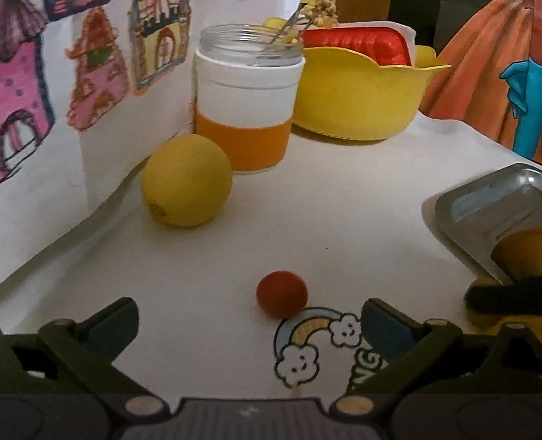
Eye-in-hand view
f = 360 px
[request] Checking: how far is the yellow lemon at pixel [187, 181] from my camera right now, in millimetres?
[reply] 199 millimeters
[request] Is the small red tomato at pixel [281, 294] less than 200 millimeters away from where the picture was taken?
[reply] Yep
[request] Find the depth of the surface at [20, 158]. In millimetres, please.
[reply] 120 millimeters
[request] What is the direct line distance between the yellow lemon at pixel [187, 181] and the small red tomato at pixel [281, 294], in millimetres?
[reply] 83 millimeters
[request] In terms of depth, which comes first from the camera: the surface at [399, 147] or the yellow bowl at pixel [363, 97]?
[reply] The yellow bowl at pixel [363, 97]
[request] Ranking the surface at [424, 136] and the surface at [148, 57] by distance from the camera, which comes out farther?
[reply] The surface at [424, 136]
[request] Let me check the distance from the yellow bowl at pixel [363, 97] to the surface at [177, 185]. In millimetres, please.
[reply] 187 millimeters
